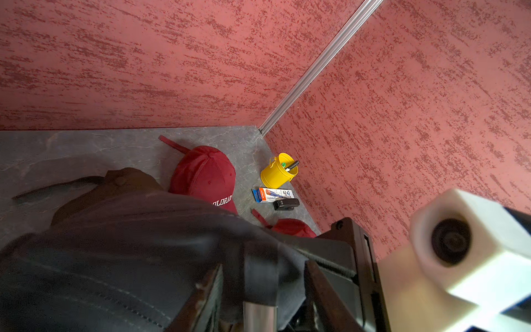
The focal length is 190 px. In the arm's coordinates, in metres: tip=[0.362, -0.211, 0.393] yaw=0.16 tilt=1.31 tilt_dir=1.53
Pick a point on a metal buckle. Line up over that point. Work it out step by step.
Metal buckle: pixel (260, 316)
Going straight down, the gripper lands at: (263, 270)
Error right in the image ≈ 0.005 m
Error up in the image ≈ -0.017 m
Image right, in the arm's axes = (cos(yaw), sin(yaw)) = (cos(0.16), sin(0.16)) = (0.987, 0.159)
Image up, in the arm's axes = (-sin(yaw), cos(yaw)) = (-0.159, 0.987)
Move = error right × image right + error up × image up = 0.005 × (0.987, 0.159) + (-0.017) × (-0.159, 0.987) = (0.008, -0.016) m
New position = tip + move = (0.362, -0.211) + (0.008, -0.016) = (0.370, -0.227) m
Distance to move = √(0.008² + (-0.016)²) = 0.018 m
Lined up before the move (within 0.02 m)? 0.018 < 0.02, so yes
